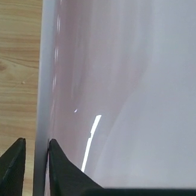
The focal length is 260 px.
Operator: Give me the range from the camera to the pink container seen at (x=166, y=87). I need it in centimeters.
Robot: about 23.4 cm
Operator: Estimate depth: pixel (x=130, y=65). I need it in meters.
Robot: about 0.225 m
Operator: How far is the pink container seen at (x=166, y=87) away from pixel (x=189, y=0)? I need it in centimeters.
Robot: about 7.0 cm
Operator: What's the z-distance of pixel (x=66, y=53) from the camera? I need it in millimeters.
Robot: about 213 mm
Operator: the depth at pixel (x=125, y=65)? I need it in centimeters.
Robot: about 22.4 cm
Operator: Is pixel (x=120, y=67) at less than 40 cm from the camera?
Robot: yes
